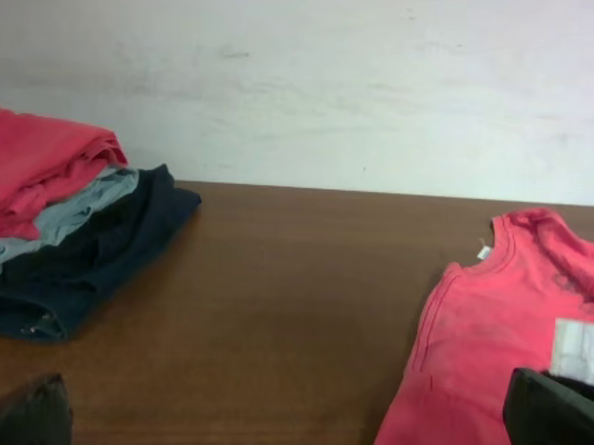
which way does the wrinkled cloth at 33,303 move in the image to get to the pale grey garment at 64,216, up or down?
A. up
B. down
A.
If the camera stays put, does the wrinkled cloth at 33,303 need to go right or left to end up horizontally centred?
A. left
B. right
B.
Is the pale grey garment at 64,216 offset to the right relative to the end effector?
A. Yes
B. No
B.
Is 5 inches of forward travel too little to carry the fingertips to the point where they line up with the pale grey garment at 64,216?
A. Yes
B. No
A.
